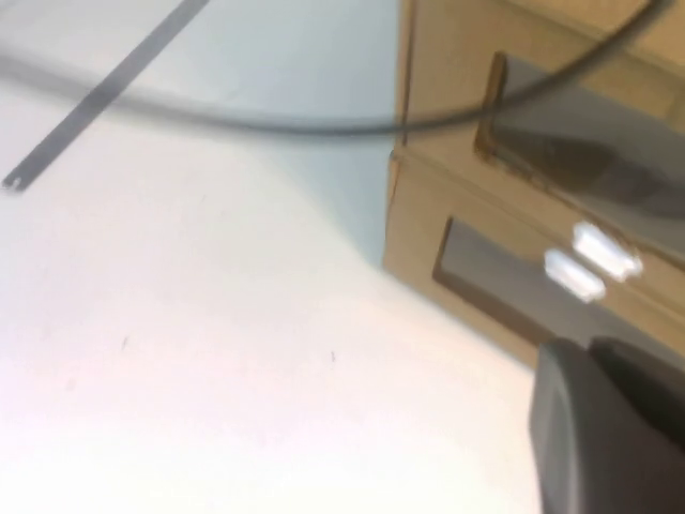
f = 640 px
**Question:** Need to know the nearer one: the spot at pixel <51, 404> or the spot at pixel <578, 374>.
Options: the spot at pixel <51, 404> | the spot at pixel <578, 374>
**Answer:** the spot at pixel <578, 374>

**Question:** How far from the camera would you say the spot at pixel <201, 171> is?
Options: 346 millimeters | 1087 millimeters | 614 millimeters
**Answer:** 614 millimeters

**Question:** Work out how far the spot at pixel <578, 374> is from the spot at pixel <201, 171>.
Options: 554 millimeters | 1102 millimeters | 2191 millimeters
**Answer:** 554 millimeters

